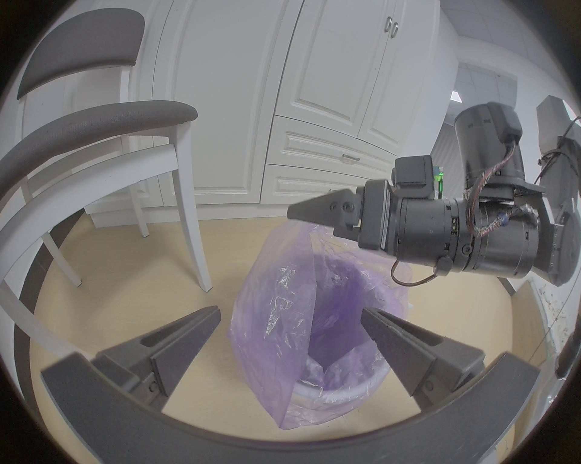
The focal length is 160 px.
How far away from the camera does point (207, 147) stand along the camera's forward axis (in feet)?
1.483

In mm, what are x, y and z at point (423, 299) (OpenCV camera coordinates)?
(593, 299, 534)

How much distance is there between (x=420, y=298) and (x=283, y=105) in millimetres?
947

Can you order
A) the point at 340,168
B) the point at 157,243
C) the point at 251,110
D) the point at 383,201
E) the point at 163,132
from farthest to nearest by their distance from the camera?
the point at 340,168, the point at 157,243, the point at 251,110, the point at 163,132, the point at 383,201

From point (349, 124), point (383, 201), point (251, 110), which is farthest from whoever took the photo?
point (349, 124)

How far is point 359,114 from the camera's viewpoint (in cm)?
54.4

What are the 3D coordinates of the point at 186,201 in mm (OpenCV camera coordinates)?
(-175, -52, 234)

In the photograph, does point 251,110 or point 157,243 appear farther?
point 157,243

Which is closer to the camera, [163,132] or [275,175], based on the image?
[163,132]

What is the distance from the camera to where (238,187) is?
1.959 feet

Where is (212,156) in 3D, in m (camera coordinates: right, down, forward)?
(-0.271, -0.267, 0.477)

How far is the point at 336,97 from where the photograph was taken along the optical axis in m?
0.472

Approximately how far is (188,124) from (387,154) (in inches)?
37.06

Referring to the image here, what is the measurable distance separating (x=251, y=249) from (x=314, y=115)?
1.842 feet

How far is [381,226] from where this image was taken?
0.350ft

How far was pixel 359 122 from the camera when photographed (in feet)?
1.872

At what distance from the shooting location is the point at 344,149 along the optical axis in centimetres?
63.6

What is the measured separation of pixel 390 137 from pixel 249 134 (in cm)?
72.8

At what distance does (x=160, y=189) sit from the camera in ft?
1.538

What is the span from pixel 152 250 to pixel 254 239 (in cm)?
39.1

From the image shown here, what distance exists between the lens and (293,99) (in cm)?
43.9

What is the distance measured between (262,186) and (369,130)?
1.873ft

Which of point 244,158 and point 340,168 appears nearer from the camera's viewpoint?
point 244,158
